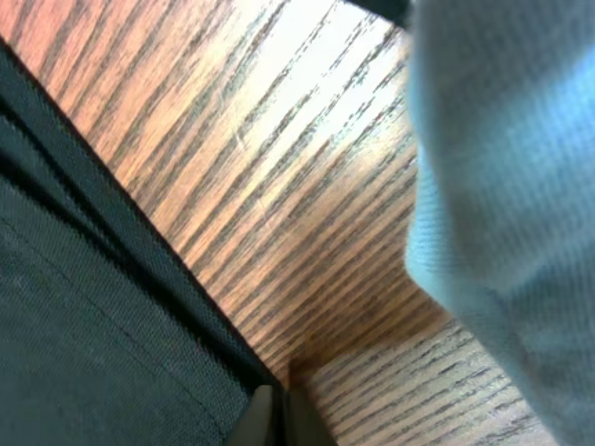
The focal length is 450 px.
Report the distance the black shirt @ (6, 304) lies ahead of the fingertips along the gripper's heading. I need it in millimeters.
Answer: 34 mm.
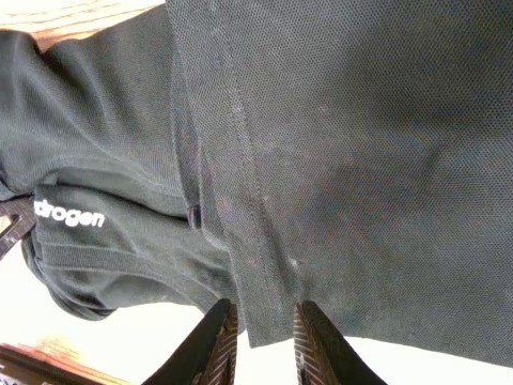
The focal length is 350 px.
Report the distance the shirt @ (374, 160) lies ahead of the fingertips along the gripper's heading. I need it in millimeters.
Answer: 65 mm.
